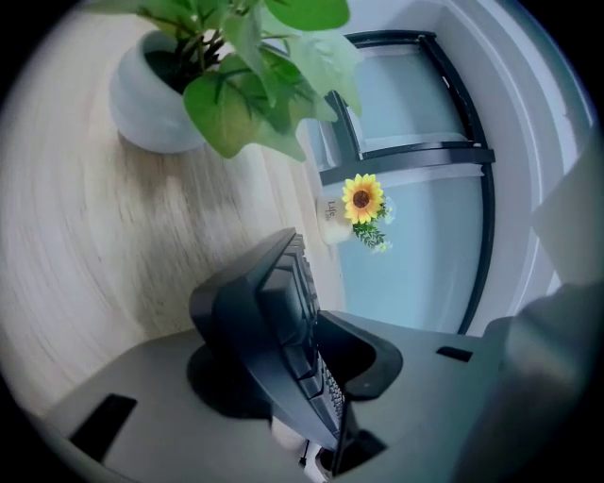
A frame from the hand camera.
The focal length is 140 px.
From the lens, point (406,315) is about 871 millimeters away.
The sunflower at pixel (363,198) appears at a camera distance of 269 millimeters.
The distance separating point (364,122) and point (251,158) is roughly 872 millimeters.
Along the camera's viewing axis, point (347,186) is 254 millimeters out.
Of point (251,158) and point (364,122), the more remote from the camera is point (364,122).
